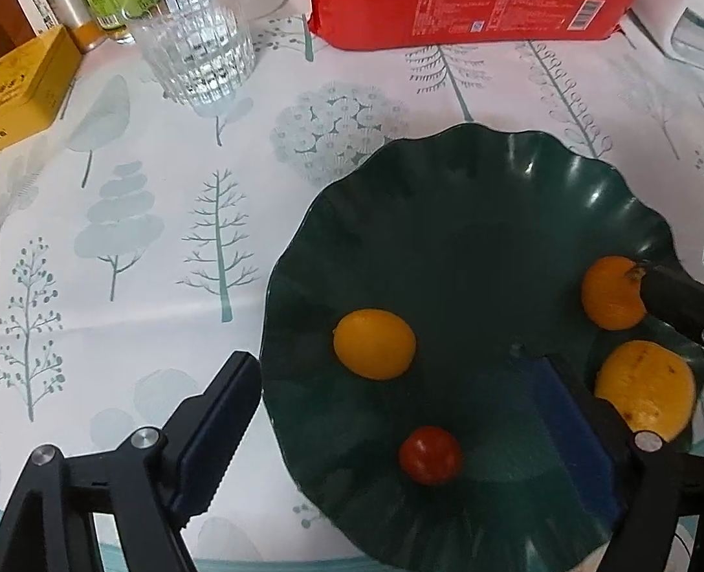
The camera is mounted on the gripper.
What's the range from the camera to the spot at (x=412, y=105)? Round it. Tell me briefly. Somewhere near 0.24 m.
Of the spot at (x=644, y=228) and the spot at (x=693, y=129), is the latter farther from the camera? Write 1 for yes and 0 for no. 1
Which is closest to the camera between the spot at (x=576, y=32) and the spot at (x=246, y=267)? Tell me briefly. The spot at (x=246, y=267).
